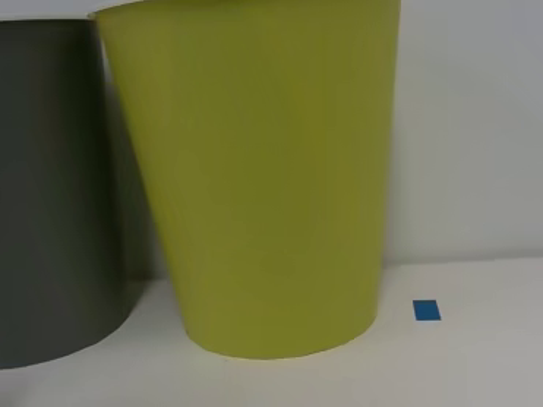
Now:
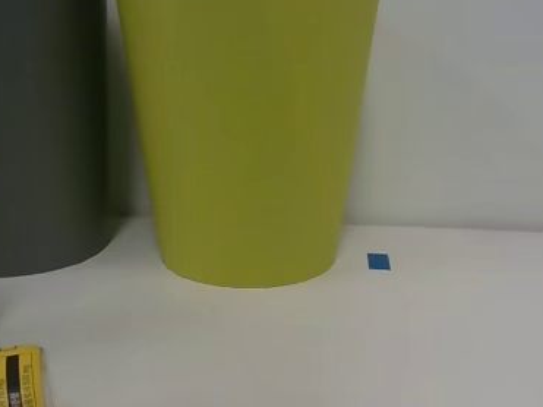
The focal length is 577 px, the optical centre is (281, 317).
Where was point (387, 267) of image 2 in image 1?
[435, 315]
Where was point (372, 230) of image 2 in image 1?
[414, 271]
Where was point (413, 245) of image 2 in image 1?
[462, 285]
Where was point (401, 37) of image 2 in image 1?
[427, 59]
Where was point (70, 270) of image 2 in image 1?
[87, 352]
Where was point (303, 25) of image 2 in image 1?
[315, 64]
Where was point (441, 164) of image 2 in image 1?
[485, 191]
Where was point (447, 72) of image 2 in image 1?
[482, 91]
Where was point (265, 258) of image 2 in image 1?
[297, 324]
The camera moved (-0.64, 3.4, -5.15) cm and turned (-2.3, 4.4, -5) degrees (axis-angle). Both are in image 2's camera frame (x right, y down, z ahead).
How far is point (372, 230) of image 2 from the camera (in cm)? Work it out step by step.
Same point in image 1: (414, 271)
Lens distortion: small
With the camera's turn undone = (414, 271) rotated by (2.3, -4.4, 5) degrees = (373, 258)
Disparity in y = 258 − 230 = 28 px
Pixels from centre = 258 − 317 = -59 px
Depth = (focal length × move down − pixels from centre × move ahead) / disparity = (577 × 3.4 − (-59) × (-5.15)) / 28 = (1961.8 − 303.85) / 28 = 1657.95 / 28 = 59.2 cm
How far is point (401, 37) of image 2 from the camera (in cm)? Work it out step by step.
Same point in image 1: (427, 59)
Lens distortion: small
With the camera's turn undone = (427, 59) rotated by (2.3, -4.4, 5) degrees = (406, 48)
Disparity in y = 48 − 37 = 11 px
Pixels from centre = 48 − 317 = -269 px
Depth = (focal length × move down − pixels from centre × move ahead) / disparity = (577 × 3.4 − (-269) × (-5.15)) / 11 = (1961.8 − 1385.35) / 11 = 576.45 / 11 = 52.4 cm
